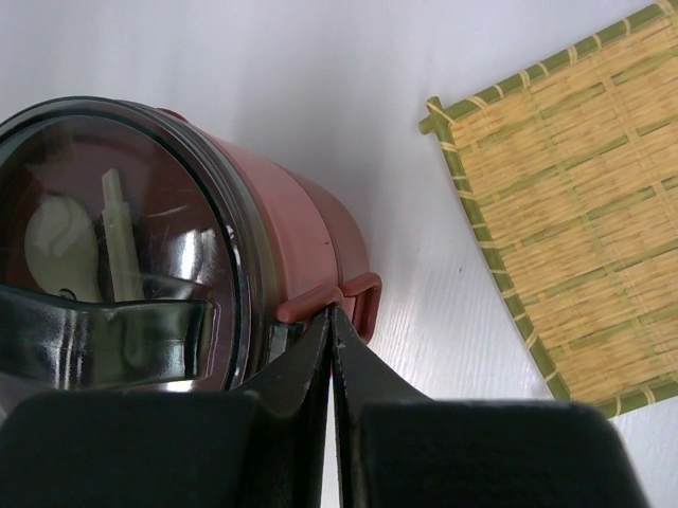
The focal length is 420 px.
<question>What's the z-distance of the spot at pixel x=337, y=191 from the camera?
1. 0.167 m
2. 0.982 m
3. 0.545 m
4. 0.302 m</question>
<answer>4</answer>
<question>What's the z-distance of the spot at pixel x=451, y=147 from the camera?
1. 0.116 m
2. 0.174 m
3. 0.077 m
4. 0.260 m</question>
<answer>4</answer>
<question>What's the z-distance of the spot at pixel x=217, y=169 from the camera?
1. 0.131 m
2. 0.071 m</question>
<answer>1</answer>
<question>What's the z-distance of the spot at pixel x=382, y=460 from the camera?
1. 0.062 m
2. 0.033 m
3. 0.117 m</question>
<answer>2</answer>
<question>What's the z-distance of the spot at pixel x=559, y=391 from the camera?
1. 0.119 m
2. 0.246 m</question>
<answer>2</answer>
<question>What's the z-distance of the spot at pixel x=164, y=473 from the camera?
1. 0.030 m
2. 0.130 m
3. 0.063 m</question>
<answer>1</answer>
